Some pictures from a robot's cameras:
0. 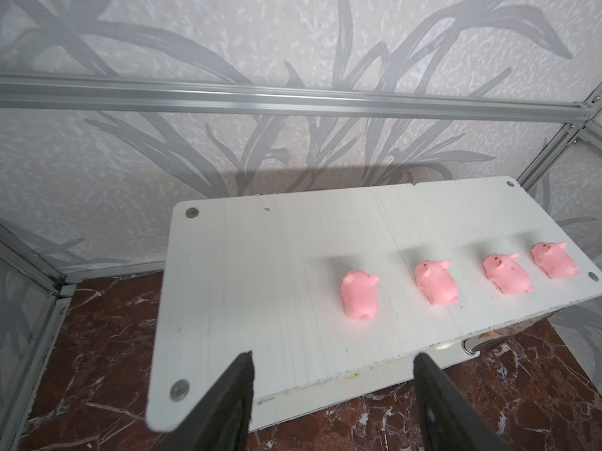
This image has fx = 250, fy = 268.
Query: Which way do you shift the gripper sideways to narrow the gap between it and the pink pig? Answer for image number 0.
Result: Right.
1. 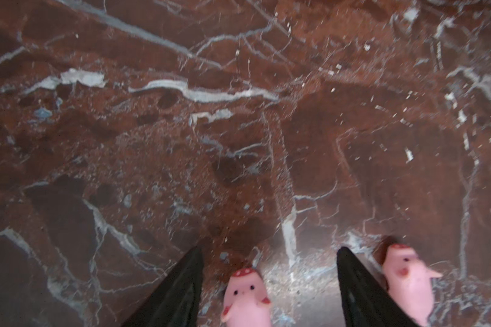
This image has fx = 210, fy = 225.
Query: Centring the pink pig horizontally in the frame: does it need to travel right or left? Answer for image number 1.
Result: Left.
